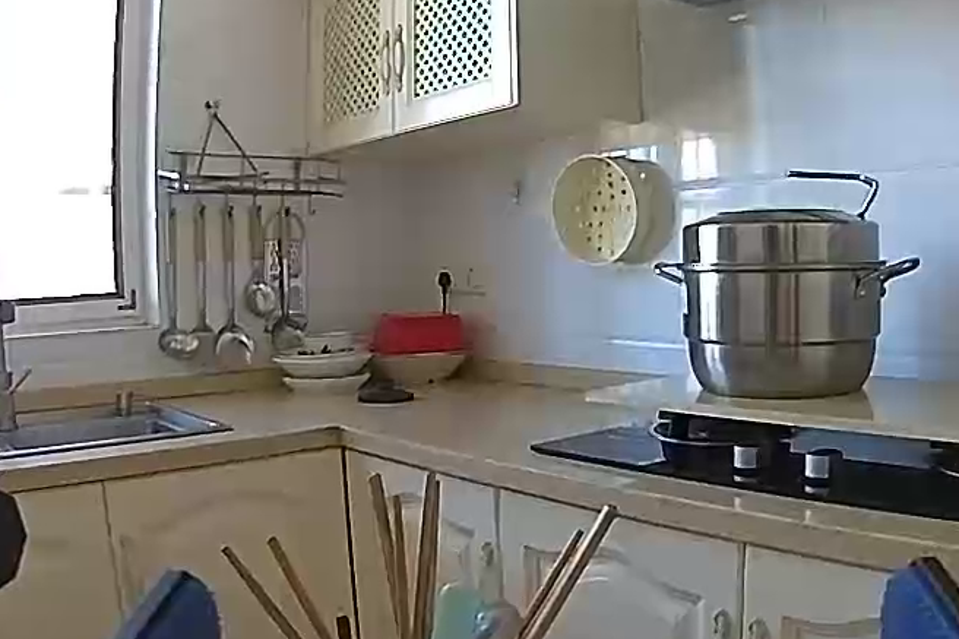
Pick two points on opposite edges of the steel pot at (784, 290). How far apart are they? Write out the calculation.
True size ≈ 28.2 cm
Edges: (688, 349), (877, 254)
Apparent size = sqrt((877 - 688)^2 + (349 - 254)^2) = 212 px
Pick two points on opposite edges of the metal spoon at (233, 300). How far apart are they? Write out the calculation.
True size ≈ 36.3 cm
Edges: (233, 205), (233, 367)
Apparent size = 367 - 205 = 162 px
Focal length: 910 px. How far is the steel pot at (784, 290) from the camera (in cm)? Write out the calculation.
Distance = focal length * true size / apparent size = 910 * 28.2 / 212 = 121.0 cm
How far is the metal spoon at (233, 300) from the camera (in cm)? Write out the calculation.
Distance = focal length * true size / apparent size = 910 * 36.3 / 162 = 203.9 cm
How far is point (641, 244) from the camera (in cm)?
172.1
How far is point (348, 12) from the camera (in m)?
1.903
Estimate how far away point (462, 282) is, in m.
2.164
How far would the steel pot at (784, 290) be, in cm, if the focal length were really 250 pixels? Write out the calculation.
Distance = focal length * true size / apparent size = 250 * 28.2 / 212 = 33.3 cm
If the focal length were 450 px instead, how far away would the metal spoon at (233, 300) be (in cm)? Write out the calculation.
Distance = focal length * true size / apparent size = 450 * 36.3 / 162 = 100.8 cm
